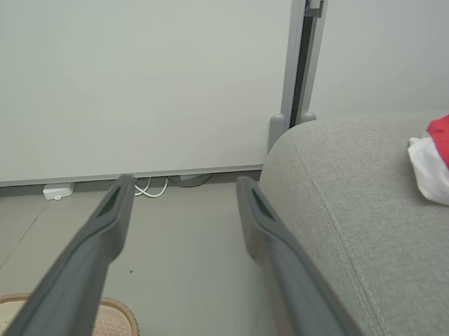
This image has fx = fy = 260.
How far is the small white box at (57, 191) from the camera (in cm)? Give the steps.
Real size: about 9.8 cm
Edges: (43, 192), (73, 190)
Size in pixels = sqrt((73 - 43)^2 + (192 - 190)^2) = 30 px
Distance from the camera = focal length * real size / size in pixels = 260 * 9.8 / 30 = 84.9 cm
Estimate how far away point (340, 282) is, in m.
0.22
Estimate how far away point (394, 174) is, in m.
0.27
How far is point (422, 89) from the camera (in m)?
0.64
